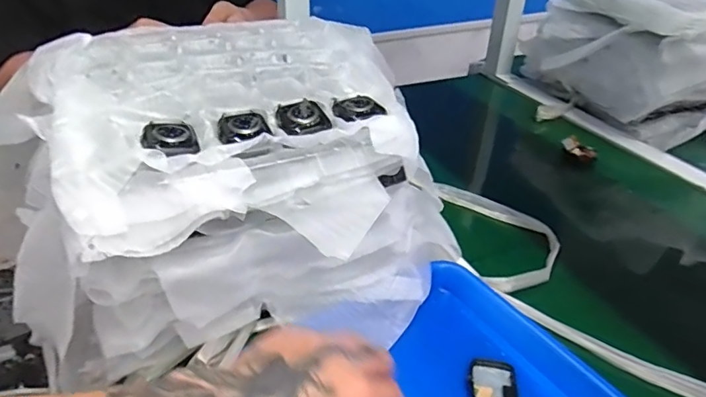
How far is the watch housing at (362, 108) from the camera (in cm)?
42.3
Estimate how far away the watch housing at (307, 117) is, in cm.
40.8
